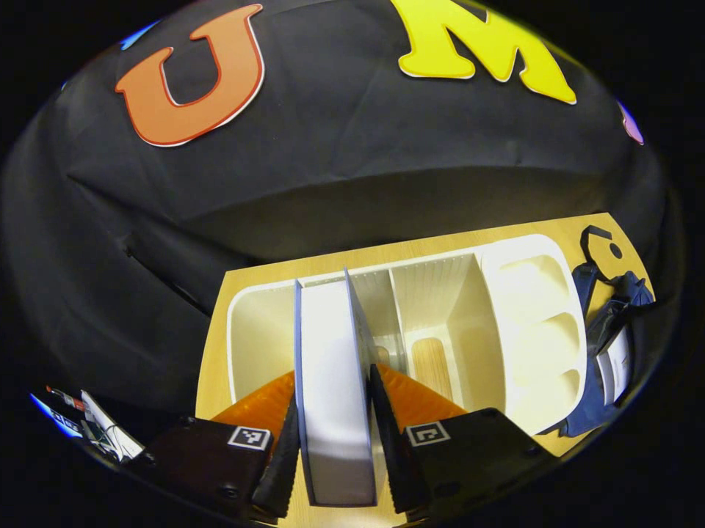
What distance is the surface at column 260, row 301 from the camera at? The camera is 215 mm from the surface at column 260, row 301.
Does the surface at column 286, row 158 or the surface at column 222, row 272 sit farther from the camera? I'd go with the surface at column 222, row 272.
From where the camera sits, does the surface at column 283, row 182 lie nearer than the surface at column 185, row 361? yes
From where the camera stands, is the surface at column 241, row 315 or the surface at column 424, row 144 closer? The surface at column 241, row 315 is in front.
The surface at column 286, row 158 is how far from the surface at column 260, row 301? Straight line: 229 mm.
